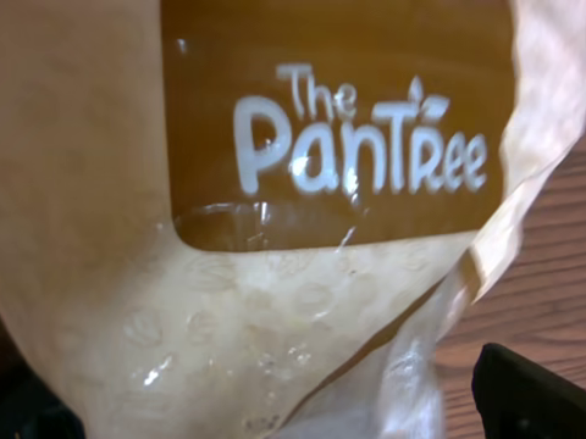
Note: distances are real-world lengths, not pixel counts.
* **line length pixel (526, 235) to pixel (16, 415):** 17.0cm
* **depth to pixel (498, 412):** 8.7cm
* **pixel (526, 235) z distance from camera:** 15.9cm
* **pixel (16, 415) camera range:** 7.0cm
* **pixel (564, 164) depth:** 15.6cm
